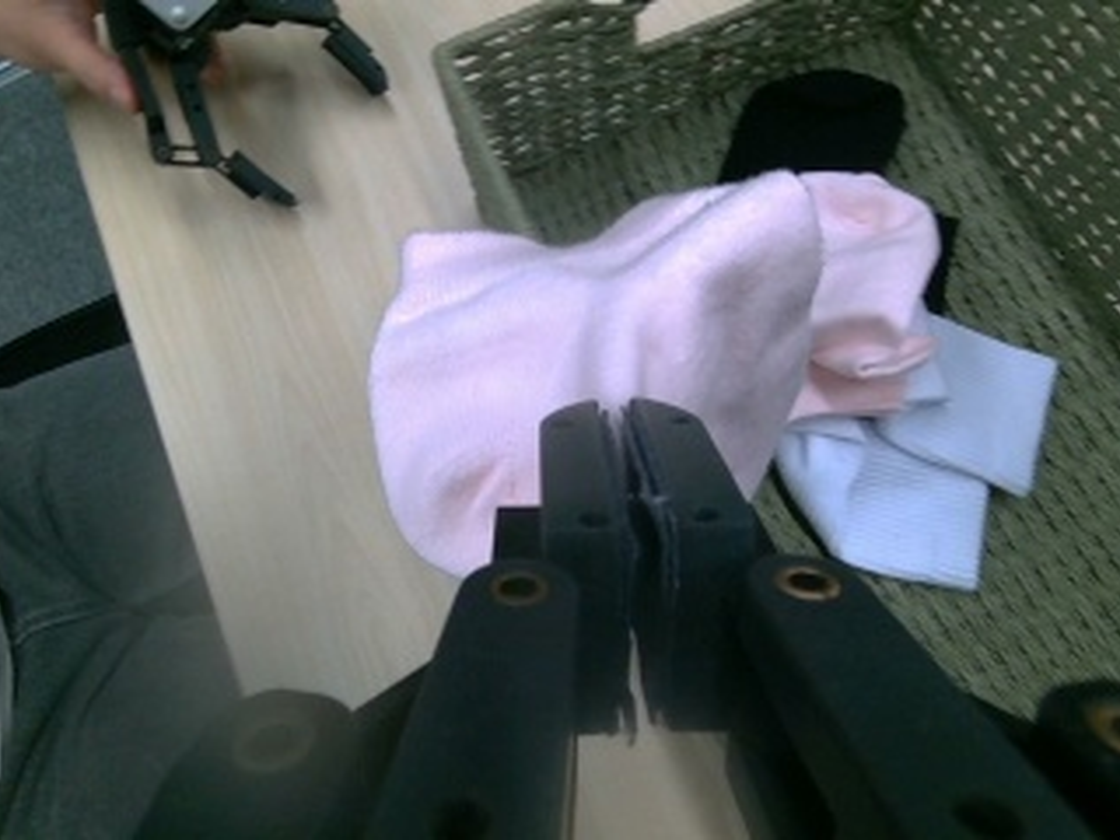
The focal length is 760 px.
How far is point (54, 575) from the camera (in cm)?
46.6
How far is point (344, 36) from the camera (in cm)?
40.4
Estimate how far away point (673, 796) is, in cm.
33.7
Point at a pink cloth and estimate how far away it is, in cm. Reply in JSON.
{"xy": [659, 313], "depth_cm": 13.0}
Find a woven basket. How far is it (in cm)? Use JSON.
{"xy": [1097, 134], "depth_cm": 32.9}
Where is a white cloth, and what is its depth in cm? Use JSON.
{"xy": [887, 477], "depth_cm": 34.3}
